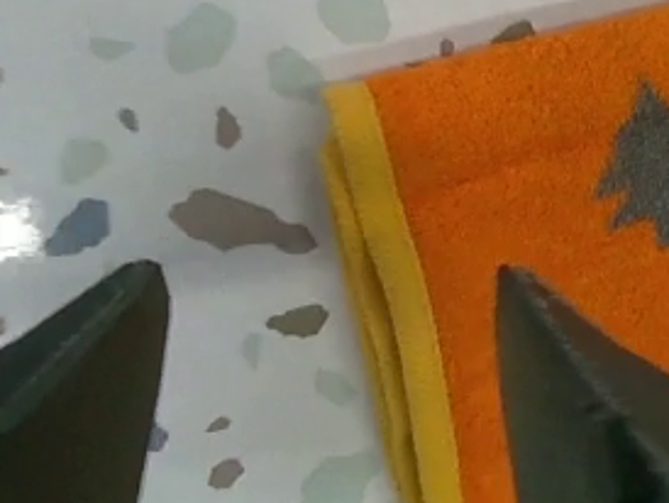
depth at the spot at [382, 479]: 23.2 cm.
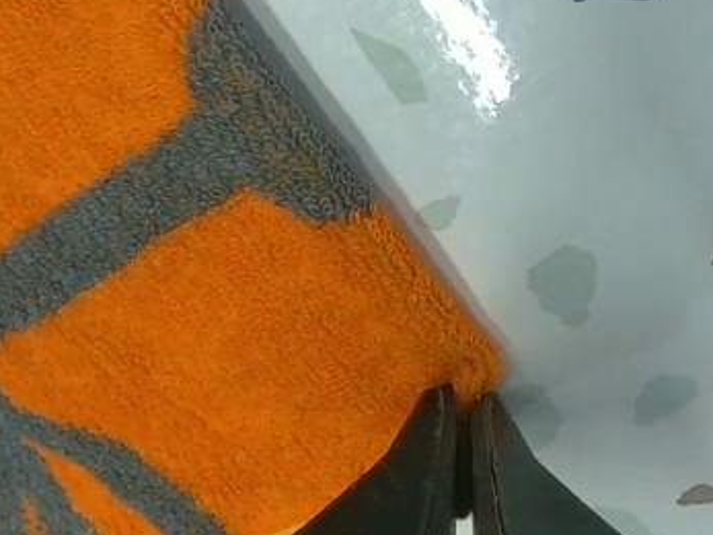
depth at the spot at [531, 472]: 10.0 cm.
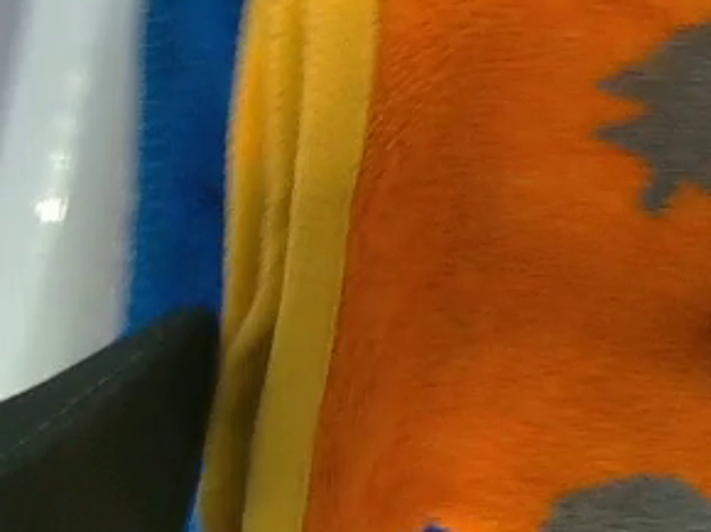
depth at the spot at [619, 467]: 16.5 cm.
